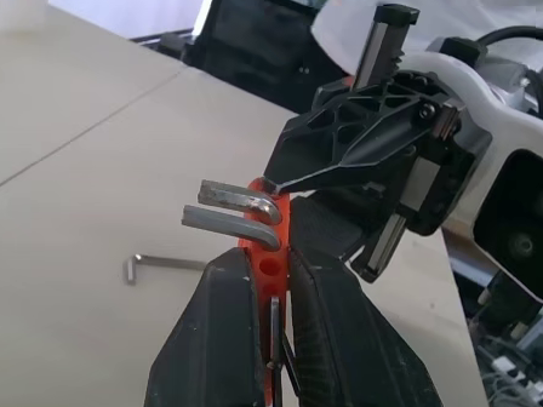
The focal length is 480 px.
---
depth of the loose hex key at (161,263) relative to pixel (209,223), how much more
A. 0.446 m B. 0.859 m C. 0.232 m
C
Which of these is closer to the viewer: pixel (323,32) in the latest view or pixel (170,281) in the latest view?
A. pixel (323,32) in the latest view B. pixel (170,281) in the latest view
B
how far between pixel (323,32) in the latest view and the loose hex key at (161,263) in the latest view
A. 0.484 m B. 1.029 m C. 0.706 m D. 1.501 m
C
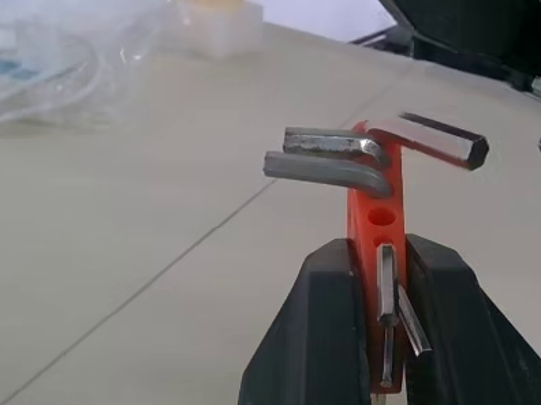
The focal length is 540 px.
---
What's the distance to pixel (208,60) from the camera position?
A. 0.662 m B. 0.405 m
A
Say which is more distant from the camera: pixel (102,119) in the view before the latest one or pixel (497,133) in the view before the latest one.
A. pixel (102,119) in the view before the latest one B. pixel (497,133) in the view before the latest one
A
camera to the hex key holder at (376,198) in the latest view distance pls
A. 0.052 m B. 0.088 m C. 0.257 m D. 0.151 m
B
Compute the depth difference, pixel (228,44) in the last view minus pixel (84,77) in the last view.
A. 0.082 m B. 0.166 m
B
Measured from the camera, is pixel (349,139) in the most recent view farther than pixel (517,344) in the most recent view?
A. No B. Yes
B
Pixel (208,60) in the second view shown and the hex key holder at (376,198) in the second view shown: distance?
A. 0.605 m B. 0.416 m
A
